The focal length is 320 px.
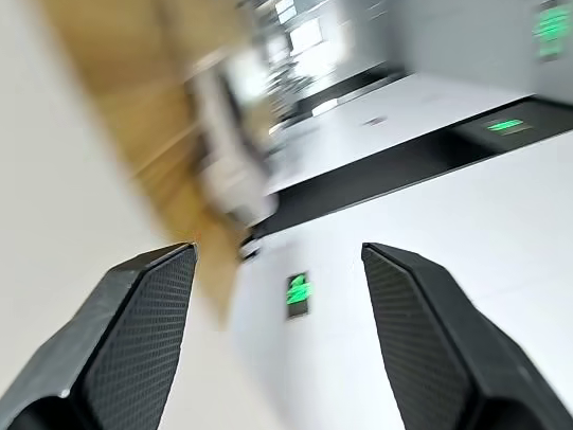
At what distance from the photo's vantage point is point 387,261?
82mm

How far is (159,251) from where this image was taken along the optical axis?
0.088 meters

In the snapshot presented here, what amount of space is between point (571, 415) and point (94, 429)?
7.5 centimetres

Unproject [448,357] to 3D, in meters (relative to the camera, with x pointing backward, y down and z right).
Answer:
(-0.056, 0.025, 0.029)

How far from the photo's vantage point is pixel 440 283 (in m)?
0.069

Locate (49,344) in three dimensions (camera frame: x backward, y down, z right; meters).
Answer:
(-0.056, 0.023, -0.043)

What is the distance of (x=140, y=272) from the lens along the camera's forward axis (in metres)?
0.071

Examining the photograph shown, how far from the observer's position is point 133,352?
0.211ft

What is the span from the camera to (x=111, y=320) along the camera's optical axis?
60mm

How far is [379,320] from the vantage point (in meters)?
0.091

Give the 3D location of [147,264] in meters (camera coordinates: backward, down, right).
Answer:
(-0.076, 0.012, -0.033)

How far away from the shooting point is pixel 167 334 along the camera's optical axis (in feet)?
0.266

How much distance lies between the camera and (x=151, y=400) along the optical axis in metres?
0.070
